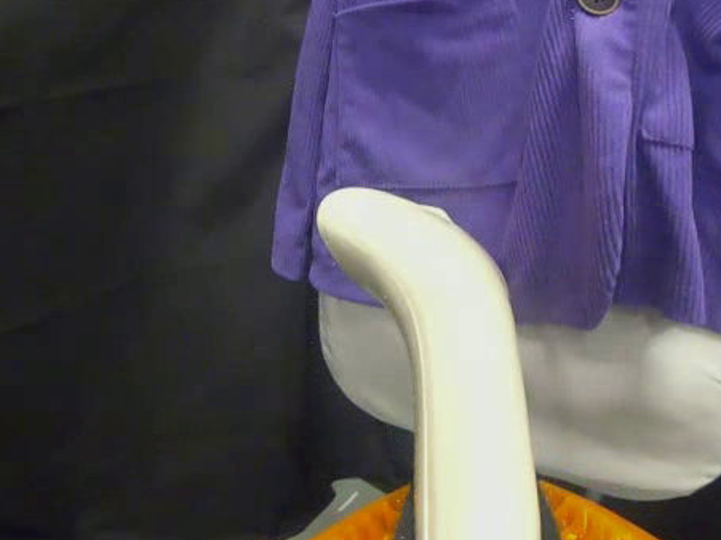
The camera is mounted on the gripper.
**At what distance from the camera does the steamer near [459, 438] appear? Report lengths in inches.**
4.3 inches

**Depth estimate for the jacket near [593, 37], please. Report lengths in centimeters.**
21.8 centimeters

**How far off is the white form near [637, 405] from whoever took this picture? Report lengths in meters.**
0.271 meters

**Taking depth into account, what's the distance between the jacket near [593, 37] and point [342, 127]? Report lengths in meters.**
0.186 meters

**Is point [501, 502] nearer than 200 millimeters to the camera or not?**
Yep

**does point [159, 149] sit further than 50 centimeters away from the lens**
Yep

